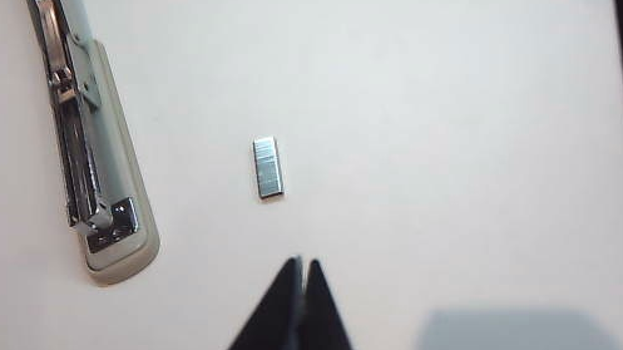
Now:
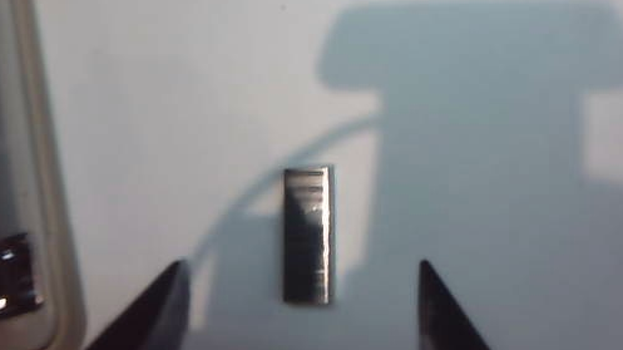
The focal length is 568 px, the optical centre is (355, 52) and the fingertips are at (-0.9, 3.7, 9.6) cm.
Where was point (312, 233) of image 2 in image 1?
[269, 164]
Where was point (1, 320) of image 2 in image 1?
[118, 240]
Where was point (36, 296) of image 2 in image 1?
[136, 224]
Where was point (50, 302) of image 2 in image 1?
[143, 227]
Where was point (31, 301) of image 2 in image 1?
[134, 227]
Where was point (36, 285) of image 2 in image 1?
[136, 219]
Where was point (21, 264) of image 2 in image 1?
[128, 212]
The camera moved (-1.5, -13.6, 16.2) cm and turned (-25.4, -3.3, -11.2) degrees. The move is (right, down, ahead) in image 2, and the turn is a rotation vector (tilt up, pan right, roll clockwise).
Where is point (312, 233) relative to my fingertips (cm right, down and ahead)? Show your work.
Match in image 1: (269, 164)
Lens distortion: small
Without the rotation = (269, 164) rotated by (25.4, 3.3, 11.2) degrees = (306, -107)
Disparity in y = -107 - 233 = -340 px
Pixels from centre = -107 - 52 = -159 px
Depth = (focal length * move down - pixels from centre * move ahead) / disparity = (568 * (-13.6) - (-159) * 16.2) / (-340) = (-7724.8 - (-2575.8)) / (-340) = -5149 / (-340) = 15.1 cm
Right of the camera = (x - centre x) * depth / focal length = (312 - 355) * 15.1 / 568 = -1.1 cm
Down from the camera = (y - centre y) * depth / focal length = (233 - 52) * 15.1 / 568 = 4.8 cm
Offset = (right, down, depth) - fingertips = (-1.1, 4.8, 15.1) - (-0.9, 3.7, 9.6) = (-0.2, 1.1, 5.5) cm
If I closed now, would that point be between the fingertips? no
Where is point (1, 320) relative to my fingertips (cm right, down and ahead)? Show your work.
Match in image 1: (118, 240)
Lens distortion: small
Without the rotation = (118, 240) rotated by (25.4, 3.3, 11.2) degrees = (155, -62)
Disparity in y = -62 - 320 = -382 px
Pixels from centre = -62 - 52 = -114 px
Depth = (focal length * move down - pixels from centre * move ahead) / disparity = (568 * (-13.6) - (-114) * 16.2) / (-382) = (-7724.8 - (-1846.8)) / (-382) = -5878 / (-382) = 15.4 cm
Right of the camera = (x - centre x) * depth / focal length = (1 - 355) * 15.4 / 568 = -9.6 cm
Down from the camera = (y - centre y) * depth / focal length = (320 - 52) * 15.4 / 568 = 7.3 cm
Offset = (right, down, depth) - fingertips = (-9.6, 7.3, 15.4) - (-0.9, 3.7, 9.6) = (-8.7, 3.6, 5.8) cm
If I closed now, would that point be between the fingertips? no
